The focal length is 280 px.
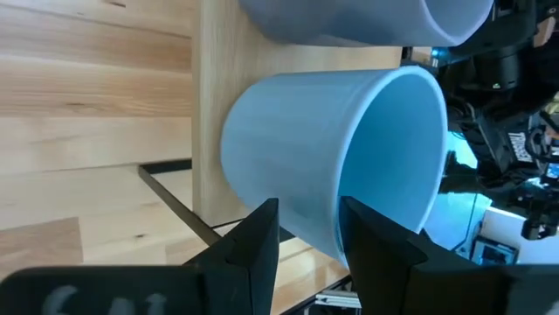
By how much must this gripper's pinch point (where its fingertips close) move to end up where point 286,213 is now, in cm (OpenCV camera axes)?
(-0.8, 0.3, 0.8)

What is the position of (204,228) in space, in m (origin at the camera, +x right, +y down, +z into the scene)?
(-0.043, 0.038, 0.156)

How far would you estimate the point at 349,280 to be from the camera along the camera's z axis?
0.60 meters

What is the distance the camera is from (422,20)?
9.2 centimetres

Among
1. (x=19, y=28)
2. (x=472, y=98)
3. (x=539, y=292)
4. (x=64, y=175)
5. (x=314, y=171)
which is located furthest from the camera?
(x=472, y=98)

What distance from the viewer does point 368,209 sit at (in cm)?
9.2

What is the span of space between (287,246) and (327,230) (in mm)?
366

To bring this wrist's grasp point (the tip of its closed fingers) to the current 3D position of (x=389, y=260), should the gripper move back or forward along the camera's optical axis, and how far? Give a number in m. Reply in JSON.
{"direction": "back", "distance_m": 0.044}

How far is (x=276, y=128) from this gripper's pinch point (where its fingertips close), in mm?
37

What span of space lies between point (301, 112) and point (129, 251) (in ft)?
0.85

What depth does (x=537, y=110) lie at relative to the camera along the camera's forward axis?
34.0 centimetres

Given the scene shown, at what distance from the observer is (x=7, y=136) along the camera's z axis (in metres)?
0.21

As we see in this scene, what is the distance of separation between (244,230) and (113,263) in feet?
0.87

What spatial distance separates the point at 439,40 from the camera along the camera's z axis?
4.09 inches

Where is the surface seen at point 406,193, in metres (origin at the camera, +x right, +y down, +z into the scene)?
(0.064, 0.017, 0.146)

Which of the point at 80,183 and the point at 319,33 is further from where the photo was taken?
the point at 80,183

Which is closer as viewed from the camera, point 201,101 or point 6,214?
point 201,101

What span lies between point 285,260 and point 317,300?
0.469 feet

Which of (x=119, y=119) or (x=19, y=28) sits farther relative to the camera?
(x=119, y=119)

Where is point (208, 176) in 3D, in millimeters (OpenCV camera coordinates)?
(-42, 9, 162)

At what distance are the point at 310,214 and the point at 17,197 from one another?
0.24 metres

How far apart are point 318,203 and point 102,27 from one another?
0.794 feet

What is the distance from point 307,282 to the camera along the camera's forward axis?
0.51m

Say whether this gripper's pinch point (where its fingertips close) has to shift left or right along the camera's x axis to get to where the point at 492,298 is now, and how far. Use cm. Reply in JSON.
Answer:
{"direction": "right", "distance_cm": 1.8}

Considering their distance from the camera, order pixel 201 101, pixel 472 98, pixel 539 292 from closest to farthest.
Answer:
pixel 539 292 < pixel 201 101 < pixel 472 98

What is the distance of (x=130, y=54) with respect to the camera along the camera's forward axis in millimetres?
249

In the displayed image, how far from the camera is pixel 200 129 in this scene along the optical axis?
0.15 metres
